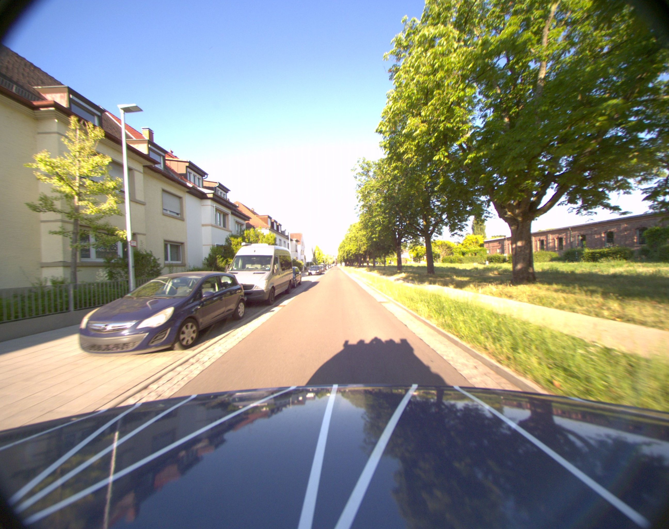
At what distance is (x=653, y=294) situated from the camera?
648 centimetres

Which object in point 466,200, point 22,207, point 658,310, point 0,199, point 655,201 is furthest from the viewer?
point 466,200

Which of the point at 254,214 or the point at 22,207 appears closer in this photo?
the point at 22,207

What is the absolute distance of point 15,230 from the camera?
7496mm

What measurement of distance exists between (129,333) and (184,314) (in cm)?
89

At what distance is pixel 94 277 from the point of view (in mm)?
8010

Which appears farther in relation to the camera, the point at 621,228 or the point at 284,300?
the point at 621,228

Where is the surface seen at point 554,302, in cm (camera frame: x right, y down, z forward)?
(629, 101, 675)

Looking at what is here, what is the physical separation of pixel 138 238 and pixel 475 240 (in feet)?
280

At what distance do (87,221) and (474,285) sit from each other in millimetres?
16402

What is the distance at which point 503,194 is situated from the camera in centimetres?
790

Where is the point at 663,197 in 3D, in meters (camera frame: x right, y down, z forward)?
(12.11, -2.55, 8.67)

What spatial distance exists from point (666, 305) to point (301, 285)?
1705 centimetres

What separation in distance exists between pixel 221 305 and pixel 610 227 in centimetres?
5949

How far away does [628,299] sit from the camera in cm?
602

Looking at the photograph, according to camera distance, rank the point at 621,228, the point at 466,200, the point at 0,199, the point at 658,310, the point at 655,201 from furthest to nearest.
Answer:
the point at 621,228 > the point at 466,200 > the point at 655,201 > the point at 0,199 > the point at 658,310

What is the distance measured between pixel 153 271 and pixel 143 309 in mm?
7127

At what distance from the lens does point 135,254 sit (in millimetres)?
9609

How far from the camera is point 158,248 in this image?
44.4 feet

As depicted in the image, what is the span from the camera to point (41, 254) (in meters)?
8.08

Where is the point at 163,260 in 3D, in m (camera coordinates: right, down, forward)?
(-10.24, -0.39, 13.99)

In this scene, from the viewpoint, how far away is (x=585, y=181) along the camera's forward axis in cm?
896

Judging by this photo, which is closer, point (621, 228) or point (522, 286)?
point (522, 286)
